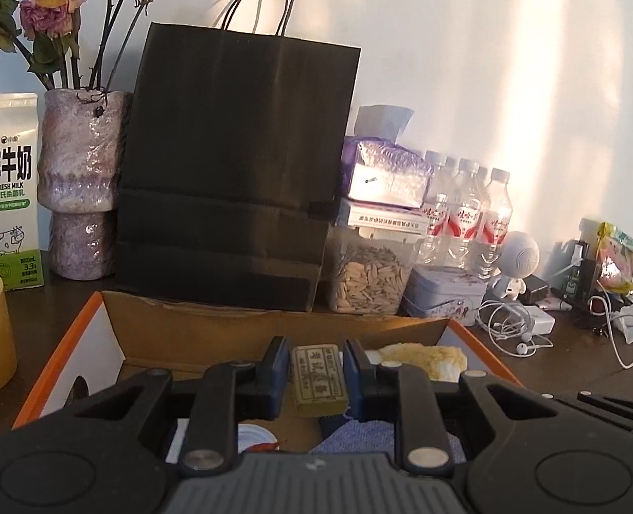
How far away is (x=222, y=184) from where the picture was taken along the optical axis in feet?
1.399

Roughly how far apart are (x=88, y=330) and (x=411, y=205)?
36.6 centimetres

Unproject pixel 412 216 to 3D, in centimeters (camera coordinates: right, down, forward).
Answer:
(10.9, -4.6, 42.6)

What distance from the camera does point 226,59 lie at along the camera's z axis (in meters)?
0.385

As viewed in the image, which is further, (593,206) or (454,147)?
(593,206)

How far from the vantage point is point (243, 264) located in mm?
457

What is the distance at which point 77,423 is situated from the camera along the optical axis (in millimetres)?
62

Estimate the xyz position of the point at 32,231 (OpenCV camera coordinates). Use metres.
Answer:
(-0.336, -0.029, 0.364)

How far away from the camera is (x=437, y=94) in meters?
0.538

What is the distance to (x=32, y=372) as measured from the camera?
0.844ft

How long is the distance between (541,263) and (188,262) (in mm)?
653

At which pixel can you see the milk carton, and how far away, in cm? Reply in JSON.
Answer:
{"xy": [10, 188], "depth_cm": 32.5}

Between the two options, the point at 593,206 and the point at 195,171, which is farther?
the point at 593,206

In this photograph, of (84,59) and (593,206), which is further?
(593,206)

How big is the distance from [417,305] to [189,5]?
1.728ft

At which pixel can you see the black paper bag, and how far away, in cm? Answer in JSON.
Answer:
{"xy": [238, 167], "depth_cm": 42.3}

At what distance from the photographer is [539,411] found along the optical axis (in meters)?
0.074

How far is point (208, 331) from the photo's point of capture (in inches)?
12.20

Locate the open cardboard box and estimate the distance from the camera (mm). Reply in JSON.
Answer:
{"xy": [268, 324], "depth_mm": 318}

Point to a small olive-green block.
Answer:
(318, 380)

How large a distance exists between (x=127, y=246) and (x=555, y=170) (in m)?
0.727
